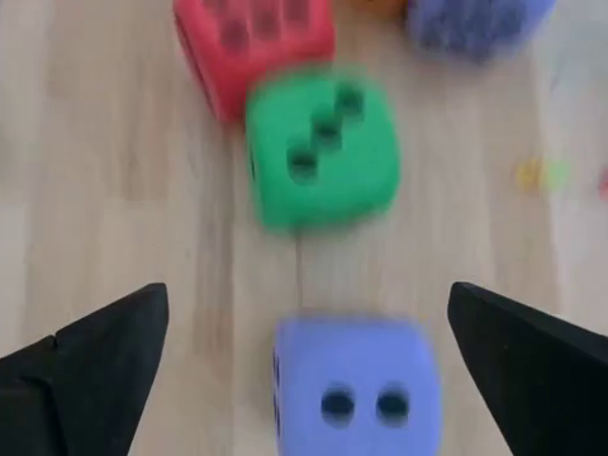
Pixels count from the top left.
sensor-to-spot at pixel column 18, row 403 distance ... 5.0 cm
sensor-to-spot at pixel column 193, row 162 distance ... 28.4 cm
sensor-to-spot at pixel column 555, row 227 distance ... 31.8 cm
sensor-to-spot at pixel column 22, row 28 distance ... 28.1 cm
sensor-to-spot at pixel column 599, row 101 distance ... 34.2 cm
